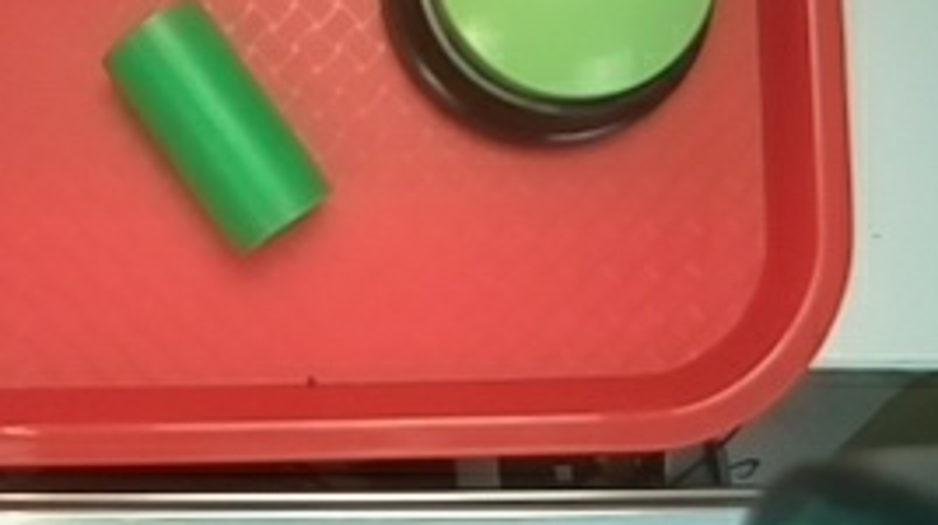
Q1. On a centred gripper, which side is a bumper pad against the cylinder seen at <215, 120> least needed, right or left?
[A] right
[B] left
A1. [A] right

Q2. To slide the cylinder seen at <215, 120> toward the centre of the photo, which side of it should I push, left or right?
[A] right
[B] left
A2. [B] left

